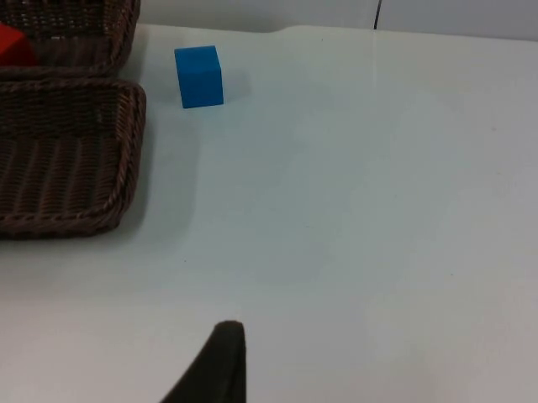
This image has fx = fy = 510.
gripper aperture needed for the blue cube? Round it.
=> about 2 inches
